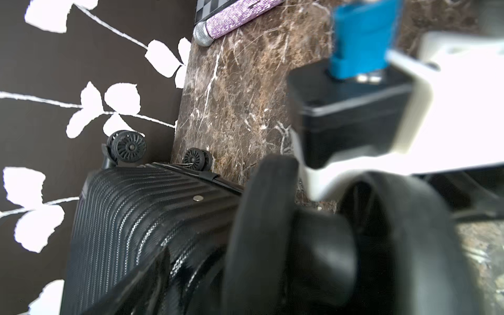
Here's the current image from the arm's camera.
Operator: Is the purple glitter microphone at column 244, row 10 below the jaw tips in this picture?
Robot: no
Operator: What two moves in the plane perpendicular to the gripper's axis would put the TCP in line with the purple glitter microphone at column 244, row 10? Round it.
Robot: 0.01m to the left, 0.17m up
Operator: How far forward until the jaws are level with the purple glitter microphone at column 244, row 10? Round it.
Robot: 0.37m
